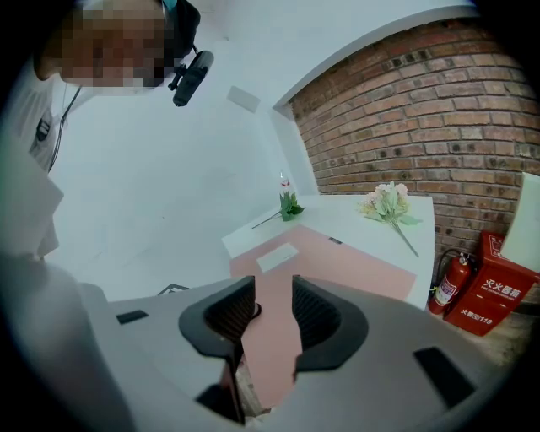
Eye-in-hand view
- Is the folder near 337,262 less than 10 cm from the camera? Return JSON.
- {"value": false}
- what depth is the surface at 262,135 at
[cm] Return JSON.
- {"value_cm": 87.8}
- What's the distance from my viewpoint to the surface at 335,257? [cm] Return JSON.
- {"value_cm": 22.4}
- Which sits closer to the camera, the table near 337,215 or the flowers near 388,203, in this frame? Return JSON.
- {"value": "flowers"}
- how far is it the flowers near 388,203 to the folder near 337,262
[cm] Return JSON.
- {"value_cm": 28.9}
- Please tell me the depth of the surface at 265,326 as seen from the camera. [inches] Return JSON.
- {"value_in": 6.2}
